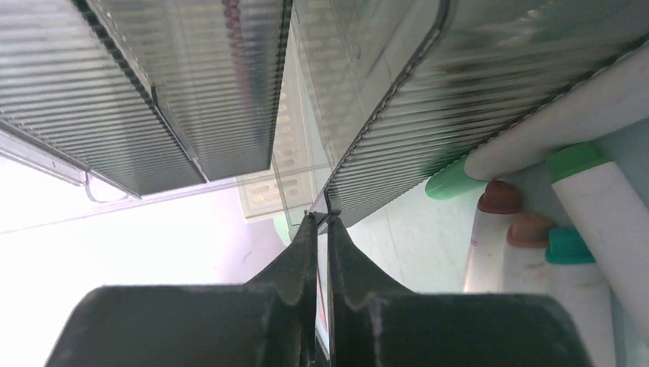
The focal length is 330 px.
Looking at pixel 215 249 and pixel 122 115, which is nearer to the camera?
pixel 122 115

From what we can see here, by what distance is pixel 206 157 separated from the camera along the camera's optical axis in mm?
198

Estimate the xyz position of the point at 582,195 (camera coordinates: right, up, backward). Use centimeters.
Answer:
(5.8, -0.3, -7.4)

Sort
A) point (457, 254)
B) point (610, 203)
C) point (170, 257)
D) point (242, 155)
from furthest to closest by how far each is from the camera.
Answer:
point (170, 257), point (242, 155), point (457, 254), point (610, 203)

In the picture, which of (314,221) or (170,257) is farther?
(170,257)

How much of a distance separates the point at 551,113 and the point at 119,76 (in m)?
0.126

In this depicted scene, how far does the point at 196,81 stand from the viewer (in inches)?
4.80

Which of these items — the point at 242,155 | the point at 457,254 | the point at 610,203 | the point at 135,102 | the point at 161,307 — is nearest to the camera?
the point at 161,307

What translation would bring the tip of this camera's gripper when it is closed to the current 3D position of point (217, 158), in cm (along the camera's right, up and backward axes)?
(-6.7, 3.2, -5.6)

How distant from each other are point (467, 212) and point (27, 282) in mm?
1031

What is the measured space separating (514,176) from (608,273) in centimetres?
3.6

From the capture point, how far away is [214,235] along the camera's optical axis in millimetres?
893

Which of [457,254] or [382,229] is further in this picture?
[382,229]

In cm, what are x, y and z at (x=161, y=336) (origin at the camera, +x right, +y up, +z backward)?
(-1.5, -1.4, -3.0)

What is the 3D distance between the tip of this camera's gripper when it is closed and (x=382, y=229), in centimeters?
8.4

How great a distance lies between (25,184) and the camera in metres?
0.756

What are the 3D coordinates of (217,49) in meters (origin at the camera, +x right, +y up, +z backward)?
(-0.036, 0.044, -0.108)

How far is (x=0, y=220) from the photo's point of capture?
75.1 cm

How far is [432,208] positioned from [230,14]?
11.6 centimetres

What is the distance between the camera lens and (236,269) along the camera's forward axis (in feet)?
3.014

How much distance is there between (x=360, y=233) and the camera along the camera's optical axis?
0.883 ft

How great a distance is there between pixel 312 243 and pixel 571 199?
0.071 meters

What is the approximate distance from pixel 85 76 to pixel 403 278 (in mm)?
187

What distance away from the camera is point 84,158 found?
16.0 centimetres

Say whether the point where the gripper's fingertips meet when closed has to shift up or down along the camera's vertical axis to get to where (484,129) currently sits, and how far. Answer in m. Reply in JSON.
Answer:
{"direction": "up", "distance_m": 0.033}

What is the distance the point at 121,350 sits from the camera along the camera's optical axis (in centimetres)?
3.0

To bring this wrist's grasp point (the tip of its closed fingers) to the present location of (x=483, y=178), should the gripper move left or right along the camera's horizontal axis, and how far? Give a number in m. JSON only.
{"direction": "right", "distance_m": 0.052}
